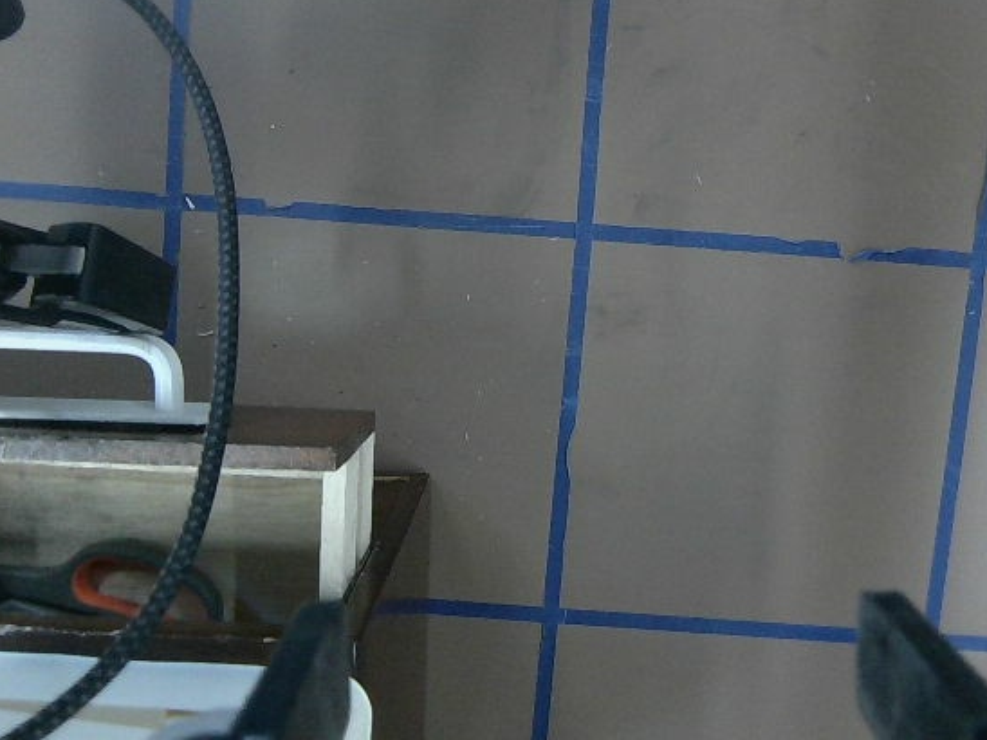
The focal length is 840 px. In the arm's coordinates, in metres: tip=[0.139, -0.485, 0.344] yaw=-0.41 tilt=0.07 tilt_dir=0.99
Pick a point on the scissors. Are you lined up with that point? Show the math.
Scissors: pixel (107, 578)
Spot straight below the gripper: (552, 386)
Offset right in the picture ≈ -0.210 m
Offset up in the picture ≈ -0.069 m
Picture right, in the arm's axes = (cos(yaw), sin(yaw)) = (cos(-0.41), sin(-0.41)) = (0.917, -0.399)
Picture up, in the arm's axes = (-sin(yaw), cos(yaw)) = (0.399, 0.917)
Move = offset right × picture right + offset up × picture up = -0.210 × (0.917, -0.399) + (-0.069) × (0.399, 0.917) = (-0.220, 0.021) m
New position = tip + move = (0.139, -0.485) + (-0.220, 0.021) = (-0.081, -0.464) m
Length of the move = √((-0.220)² + 0.021²) = 0.221 m
Lined up (within 0.02 m)? 0.221 ≥ 0.02, so no
